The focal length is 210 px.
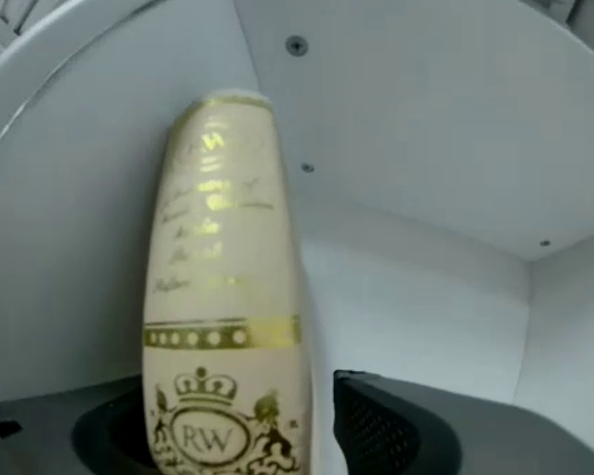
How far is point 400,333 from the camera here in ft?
0.709

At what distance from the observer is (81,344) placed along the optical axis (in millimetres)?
45

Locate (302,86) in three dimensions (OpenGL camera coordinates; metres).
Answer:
(0.008, 0.118, -0.152)

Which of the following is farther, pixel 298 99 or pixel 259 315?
pixel 298 99

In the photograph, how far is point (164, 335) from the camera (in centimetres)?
3.8

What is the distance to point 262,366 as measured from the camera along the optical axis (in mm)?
38

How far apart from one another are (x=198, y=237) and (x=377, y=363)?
0.239 m

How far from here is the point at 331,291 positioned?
0.238 metres

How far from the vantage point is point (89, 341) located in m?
0.048

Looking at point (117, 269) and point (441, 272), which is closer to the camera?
point (117, 269)

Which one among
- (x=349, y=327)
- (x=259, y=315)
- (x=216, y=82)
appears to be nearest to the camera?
(x=259, y=315)

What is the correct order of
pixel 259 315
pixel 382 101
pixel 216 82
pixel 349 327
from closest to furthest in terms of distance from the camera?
pixel 259 315 < pixel 216 82 < pixel 382 101 < pixel 349 327

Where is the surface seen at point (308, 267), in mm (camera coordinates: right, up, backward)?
(14, -36, -250)

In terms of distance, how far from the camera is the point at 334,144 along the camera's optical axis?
201 millimetres

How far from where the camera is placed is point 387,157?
19.7 centimetres

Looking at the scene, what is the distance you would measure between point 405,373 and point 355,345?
68 mm

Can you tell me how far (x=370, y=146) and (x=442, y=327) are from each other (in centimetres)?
21.2

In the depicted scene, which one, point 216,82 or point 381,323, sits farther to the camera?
point 381,323

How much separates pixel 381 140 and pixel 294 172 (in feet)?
0.344

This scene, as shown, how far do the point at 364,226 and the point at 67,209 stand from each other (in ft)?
0.894

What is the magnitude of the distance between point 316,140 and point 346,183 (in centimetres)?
6.7

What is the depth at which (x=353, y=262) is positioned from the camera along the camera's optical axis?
250mm

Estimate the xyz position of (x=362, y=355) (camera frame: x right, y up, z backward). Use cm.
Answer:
(7.6, -12.6, -20.8)
